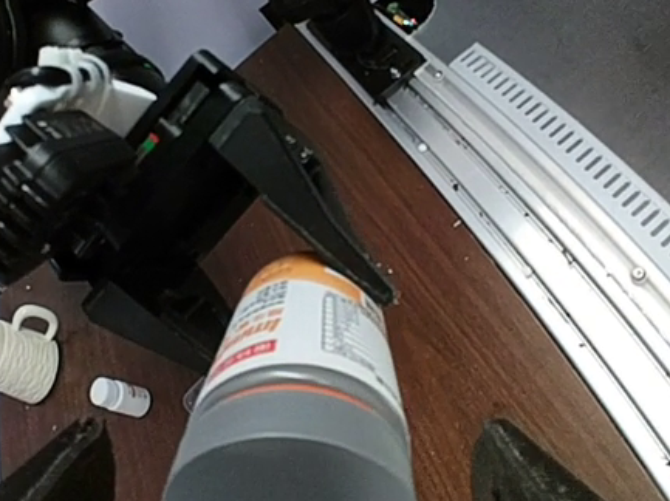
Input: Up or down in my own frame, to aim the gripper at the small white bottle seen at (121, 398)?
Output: down
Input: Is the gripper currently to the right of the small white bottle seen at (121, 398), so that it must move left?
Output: yep
